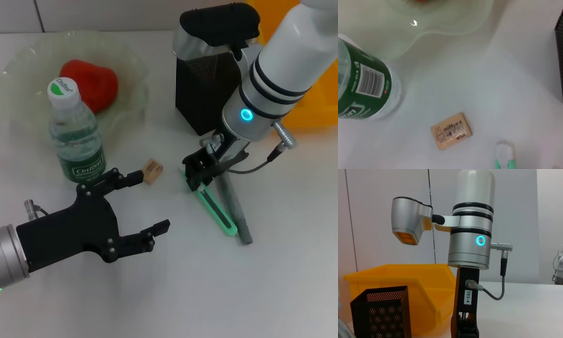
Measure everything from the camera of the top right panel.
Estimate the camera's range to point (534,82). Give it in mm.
roughly 195 mm
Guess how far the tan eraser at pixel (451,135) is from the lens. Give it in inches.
roughly 7.6 in
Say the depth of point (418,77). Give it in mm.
roughly 221 mm
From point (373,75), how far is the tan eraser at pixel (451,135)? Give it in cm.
roughly 8.1 cm
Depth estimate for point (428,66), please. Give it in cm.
roughly 22.1 cm
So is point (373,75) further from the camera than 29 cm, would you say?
nope
